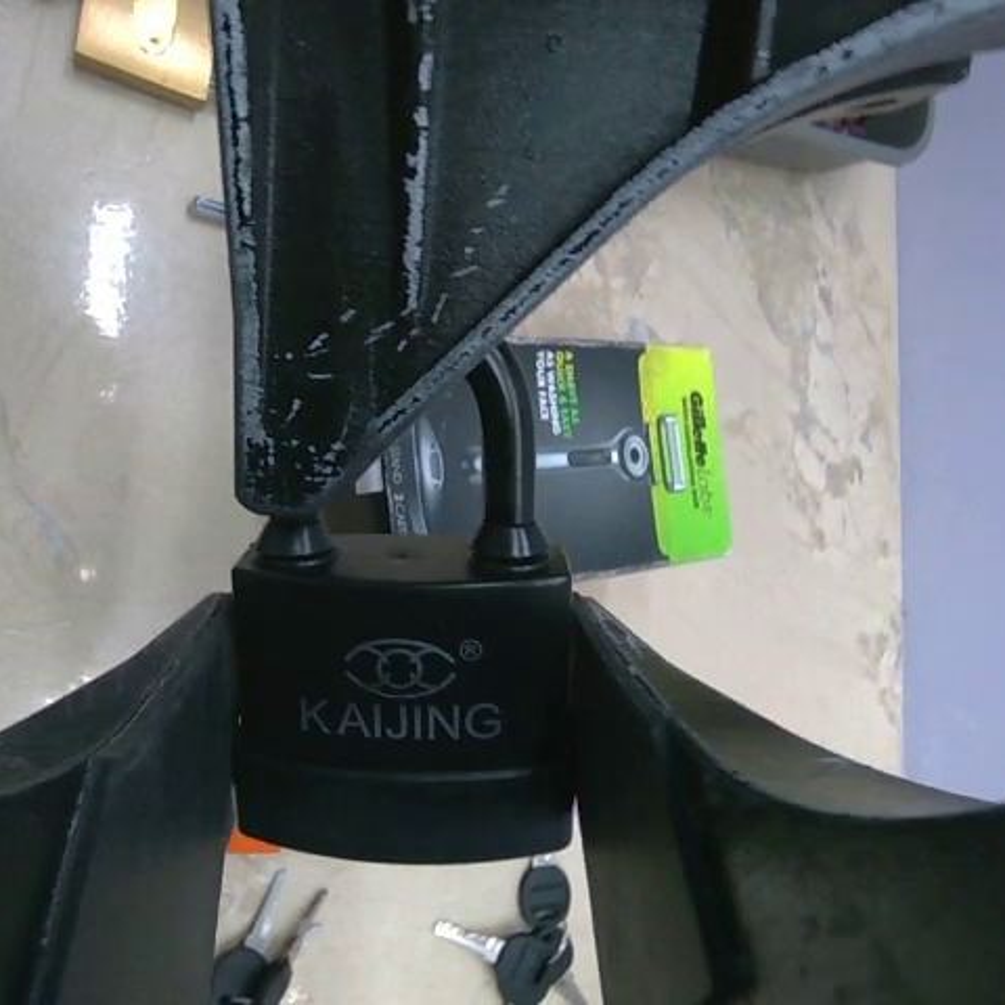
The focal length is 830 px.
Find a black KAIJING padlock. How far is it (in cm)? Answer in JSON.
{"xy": [405, 660], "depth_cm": 12.0}
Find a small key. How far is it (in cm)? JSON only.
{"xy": [545, 884], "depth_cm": 40.2}
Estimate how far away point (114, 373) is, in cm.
31.3
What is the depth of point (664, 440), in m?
0.360
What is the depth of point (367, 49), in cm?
9.9
